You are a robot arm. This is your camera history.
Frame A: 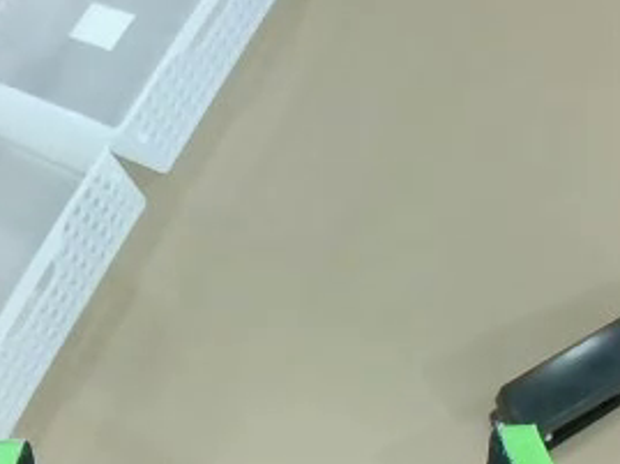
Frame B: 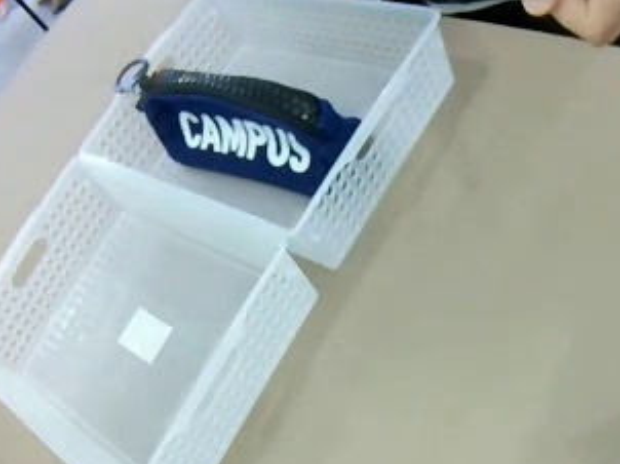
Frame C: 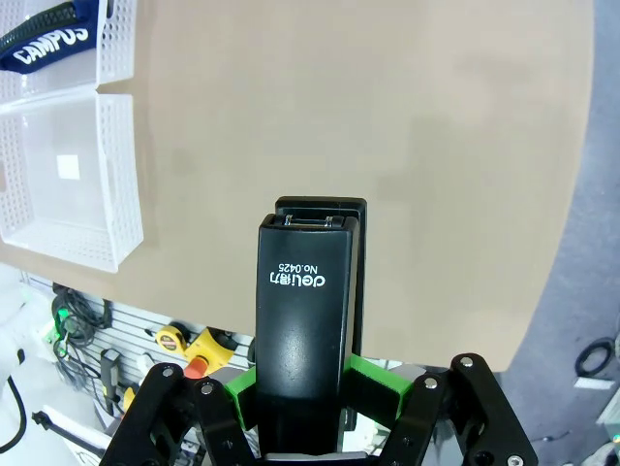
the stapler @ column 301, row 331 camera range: 10.2 cm
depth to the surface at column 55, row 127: 39.7 cm
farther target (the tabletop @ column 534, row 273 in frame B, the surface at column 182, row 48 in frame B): the surface at column 182, row 48 in frame B
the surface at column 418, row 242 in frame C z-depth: 36.5 cm
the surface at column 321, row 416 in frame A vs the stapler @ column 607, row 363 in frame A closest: the stapler @ column 607, row 363 in frame A
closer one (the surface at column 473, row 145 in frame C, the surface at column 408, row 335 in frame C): the surface at column 473, row 145 in frame C
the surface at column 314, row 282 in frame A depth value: 48.7 cm
